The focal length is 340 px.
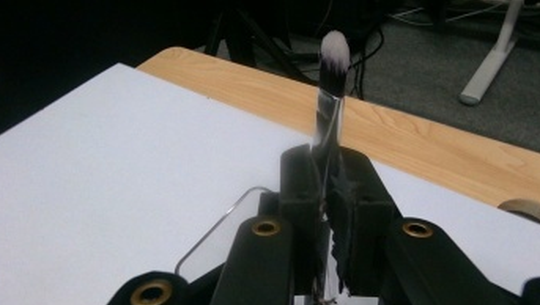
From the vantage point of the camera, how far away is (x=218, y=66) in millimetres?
515

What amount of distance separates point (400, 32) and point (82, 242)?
1.69 meters

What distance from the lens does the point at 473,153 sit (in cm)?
32.1

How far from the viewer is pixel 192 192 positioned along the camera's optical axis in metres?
0.32

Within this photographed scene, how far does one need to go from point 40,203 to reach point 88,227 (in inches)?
2.90

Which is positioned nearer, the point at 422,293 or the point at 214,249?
the point at 422,293

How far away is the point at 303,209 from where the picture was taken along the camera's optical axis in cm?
7.7

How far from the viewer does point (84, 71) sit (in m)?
1.00

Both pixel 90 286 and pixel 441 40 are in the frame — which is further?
pixel 441 40

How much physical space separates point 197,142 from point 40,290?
18.6 cm

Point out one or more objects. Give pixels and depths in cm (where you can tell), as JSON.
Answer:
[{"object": "makeup brush", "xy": [329, 96]}, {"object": "organizer", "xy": [214, 244], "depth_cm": 27.9}]

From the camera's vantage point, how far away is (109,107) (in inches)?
17.63

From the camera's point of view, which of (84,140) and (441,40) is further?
(441,40)

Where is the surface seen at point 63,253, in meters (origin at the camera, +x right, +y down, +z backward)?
(-0.176, 0.087, -0.299)

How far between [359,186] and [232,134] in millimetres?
300

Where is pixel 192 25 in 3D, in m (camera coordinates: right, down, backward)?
(-0.314, -0.520, -1.433)

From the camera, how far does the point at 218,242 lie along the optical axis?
280 mm

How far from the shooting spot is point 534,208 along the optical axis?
269 millimetres
